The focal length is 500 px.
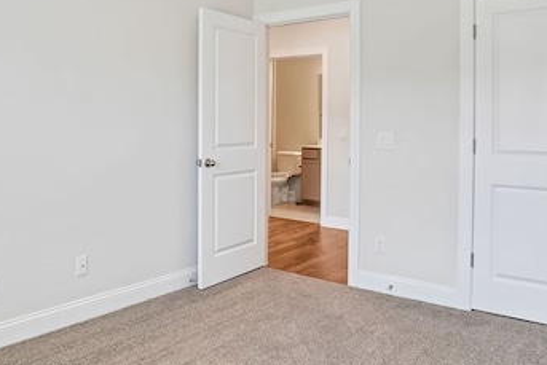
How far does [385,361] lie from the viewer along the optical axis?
268 cm

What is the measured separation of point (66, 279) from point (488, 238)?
2.63m

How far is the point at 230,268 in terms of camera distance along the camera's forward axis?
3.93 meters

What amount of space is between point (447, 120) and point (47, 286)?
2.71 m

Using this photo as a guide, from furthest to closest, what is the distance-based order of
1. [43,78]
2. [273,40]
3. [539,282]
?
[273,40], [539,282], [43,78]

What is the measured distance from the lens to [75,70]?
285cm

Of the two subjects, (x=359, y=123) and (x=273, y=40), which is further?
(x=273, y=40)

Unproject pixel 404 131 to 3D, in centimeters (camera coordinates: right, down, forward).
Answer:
(91, -37, 357)

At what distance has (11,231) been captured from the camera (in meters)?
2.65

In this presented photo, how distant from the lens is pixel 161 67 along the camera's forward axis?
3404mm

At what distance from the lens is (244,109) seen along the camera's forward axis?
3.94m

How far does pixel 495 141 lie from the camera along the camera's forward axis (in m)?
3.28

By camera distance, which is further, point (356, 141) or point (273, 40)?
point (273, 40)

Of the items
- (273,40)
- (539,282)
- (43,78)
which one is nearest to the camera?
(43,78)

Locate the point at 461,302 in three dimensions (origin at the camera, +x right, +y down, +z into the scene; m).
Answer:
(1.21, 0.76, 3.48)

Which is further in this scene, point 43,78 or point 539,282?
point 539,282

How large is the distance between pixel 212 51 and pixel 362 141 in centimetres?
129

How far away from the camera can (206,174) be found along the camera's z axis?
3.62 meters

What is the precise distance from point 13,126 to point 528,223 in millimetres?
3073

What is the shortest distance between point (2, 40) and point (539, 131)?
3.13 meters

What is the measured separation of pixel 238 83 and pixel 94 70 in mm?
1218

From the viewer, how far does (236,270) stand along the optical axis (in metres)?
4.00

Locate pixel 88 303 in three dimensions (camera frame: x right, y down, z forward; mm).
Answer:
(-1134, 729, 3069)
